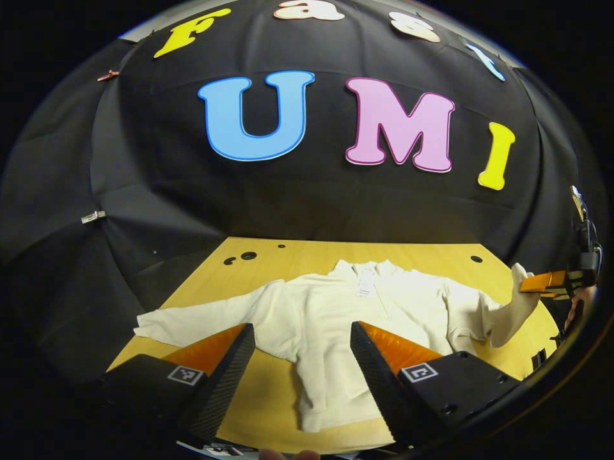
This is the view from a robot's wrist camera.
> Please tell me whether the spot at (457, 170) or the spot at (386, 342) is farther from the camera.
The farther one is the spot at (457, 170).
> Please estimate how far the spot at (318, 128) lies from the spot at (444, 213).
It comes to 54.2 cm.
> How far is the spot at (386, 342) to the spot at (180, 273)?
Straight line: 87.2 cm.
> Determine the distance from the spot at (281, 88) to the spot at (437, 142).
~49.0 cm
